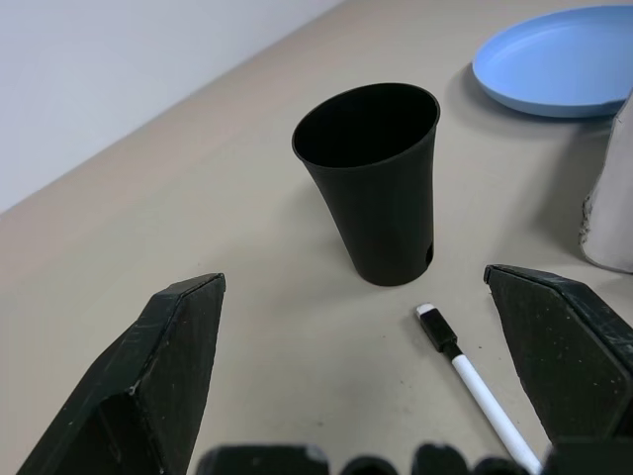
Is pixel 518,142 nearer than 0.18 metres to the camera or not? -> Nope
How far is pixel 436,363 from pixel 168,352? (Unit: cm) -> Estimated: 19.4 centimetres.
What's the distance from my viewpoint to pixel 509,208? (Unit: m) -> Somewhere near 0.285 metres.
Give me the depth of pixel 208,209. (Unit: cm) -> Around 38.1 centimetres.
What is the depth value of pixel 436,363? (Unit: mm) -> It's 228 millimetres away.
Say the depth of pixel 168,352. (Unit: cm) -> About 6.7 centimetres from the camera.
